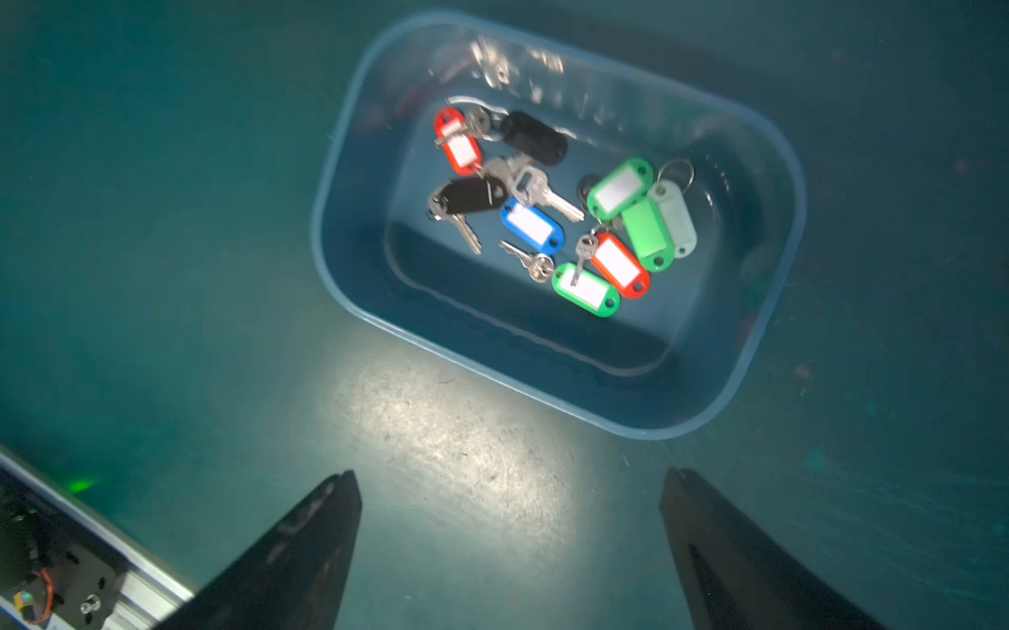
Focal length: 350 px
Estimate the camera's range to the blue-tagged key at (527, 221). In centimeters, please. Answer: Its depth is about 24.8 cm.
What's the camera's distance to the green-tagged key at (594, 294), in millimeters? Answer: The depth is 243 mm.
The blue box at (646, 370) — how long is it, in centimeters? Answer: 24.7 cm, roughly.
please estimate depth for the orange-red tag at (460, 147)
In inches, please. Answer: The depth is 9.8 in.
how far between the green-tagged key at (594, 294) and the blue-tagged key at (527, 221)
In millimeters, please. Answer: Around 66 mm.
